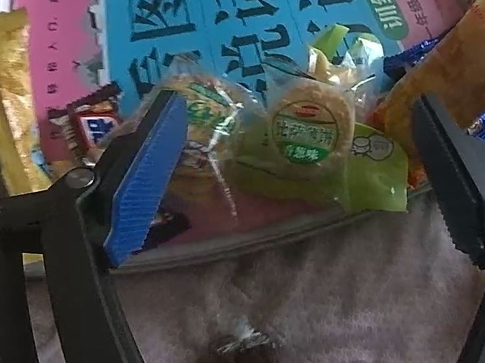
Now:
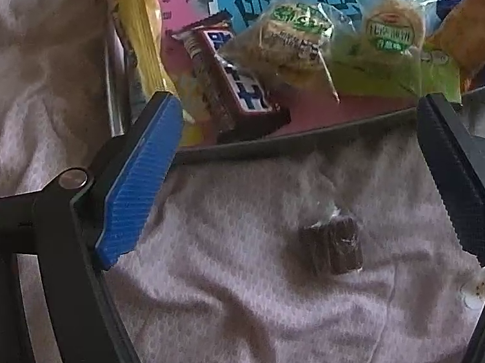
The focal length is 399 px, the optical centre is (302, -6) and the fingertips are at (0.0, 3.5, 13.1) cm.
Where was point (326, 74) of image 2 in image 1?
[220, 184]
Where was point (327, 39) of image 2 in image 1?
[225, 134]
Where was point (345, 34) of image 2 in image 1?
[255, 116]
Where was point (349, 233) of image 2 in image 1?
[262, 359]
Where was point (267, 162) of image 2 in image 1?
[163, 275]
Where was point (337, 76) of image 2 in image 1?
[238, 181]
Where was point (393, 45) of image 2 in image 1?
[307, 152]
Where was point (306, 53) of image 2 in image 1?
[193, 159]
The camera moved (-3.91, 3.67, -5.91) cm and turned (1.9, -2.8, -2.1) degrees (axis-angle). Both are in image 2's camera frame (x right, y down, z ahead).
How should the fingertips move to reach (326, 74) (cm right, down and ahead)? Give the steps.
Same point in image 1: (220, 184)
Lens distortion: too large to triangulate
Depth ≈ 19.8 cm
Right of the camera = (x − centre x) × depth ÷ focal length = (326 − 302) × 19.8 ÷ 399 = 1.2 cm
Down from the camera = (y − centre y) × depth ÷ focal length = (74 − (-6)) × 19.8 ÷ 399 = 4.0 cm
Offset = (right, down, depth) − fingertips = (1.2, 4.0, 19.8) − (0.0, 3.5, 13.1) = (1.2, 0.5, 6.7) cm
Between the fingers? no
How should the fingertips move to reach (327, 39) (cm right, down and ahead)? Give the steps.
Same point in image 1: (225, 134)
Lens distortion: small
Without the rotation = (225, 134) rotated by (-1.9, 2.8, 2.1) degrees = (239, 145)
Shift in y = 145 − 39 = 106 px
Pixels from centre = 145 − (-6) = 151 px
Depth = (focal length × move down − pixels from centre × move ahead) ÷ shift = (399 × 3.67 − 151 × (-5.91)) ÷ 106 = (1464.33 − (-892.41)) ÷ 106 = 2356.74 ÷ 106 = 22.2 cm
Right of the camera = (x − centre x) × depth ÷ focal length = (327 − 302) × 22.2 ÷ 399 = 1.4 cm
Down from the camera = (y − centre y) × depth ÷ focal length = (39 − (-6)) × 22.2 ÷ 399 = 2.5 cm
Offset = (right, down, depth) − fingertips = (1.4, 2.5, 22.2) − (0.0, 3.5, 13.1) = (1.4, -1.0, 9.1) cm
Between the fingers? no
